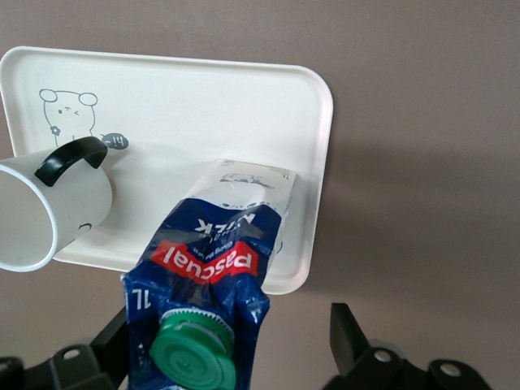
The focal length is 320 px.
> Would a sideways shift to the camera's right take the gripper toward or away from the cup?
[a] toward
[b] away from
b
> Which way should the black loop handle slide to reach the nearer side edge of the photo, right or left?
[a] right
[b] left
b
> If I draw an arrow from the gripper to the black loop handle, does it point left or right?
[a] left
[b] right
a
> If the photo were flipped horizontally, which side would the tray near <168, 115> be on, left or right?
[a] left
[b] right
b
